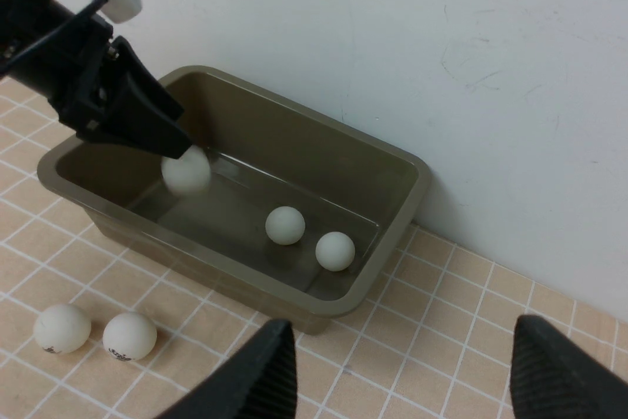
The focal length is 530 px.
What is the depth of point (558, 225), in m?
0.55
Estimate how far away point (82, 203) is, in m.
0.44
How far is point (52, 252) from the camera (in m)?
0.51
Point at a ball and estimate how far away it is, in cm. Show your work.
Position in the image: (63, 323)
Opposite edges: (62, 304), (62, 352)
Apparent span = 352 - 304 = 48 px
Actual span ~ 3.8 cm
Depth = focal length * actual span / apparent span = 530 * 3.8 / 48 = 42.0 cm
